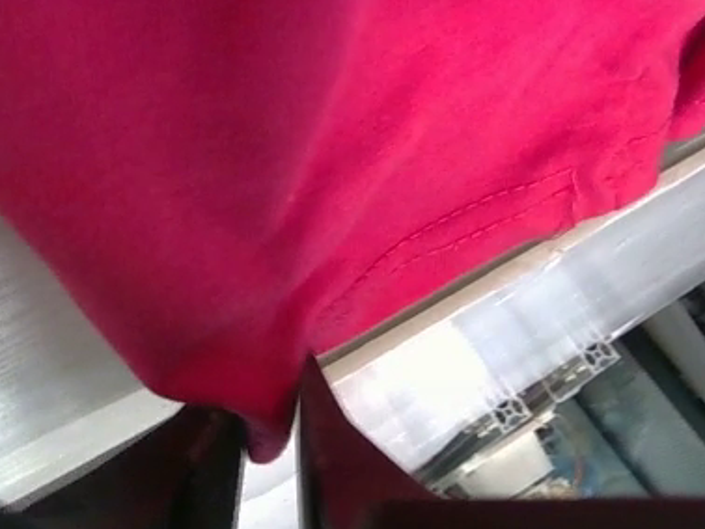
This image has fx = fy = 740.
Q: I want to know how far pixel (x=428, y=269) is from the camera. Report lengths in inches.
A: Pixel (x=428, y=269) sits about 5.9 inches away.
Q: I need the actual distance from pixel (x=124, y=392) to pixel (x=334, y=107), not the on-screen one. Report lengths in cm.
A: I get 7.9 centimeters.
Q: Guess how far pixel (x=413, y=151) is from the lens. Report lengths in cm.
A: Pixel (x=413, y=151) sits about 11.4 centimeters away.
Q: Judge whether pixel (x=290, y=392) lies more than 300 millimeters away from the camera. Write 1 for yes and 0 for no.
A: 0
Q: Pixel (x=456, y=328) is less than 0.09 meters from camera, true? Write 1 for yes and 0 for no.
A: 0
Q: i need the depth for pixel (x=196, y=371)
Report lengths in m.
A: About 0.116 meters.
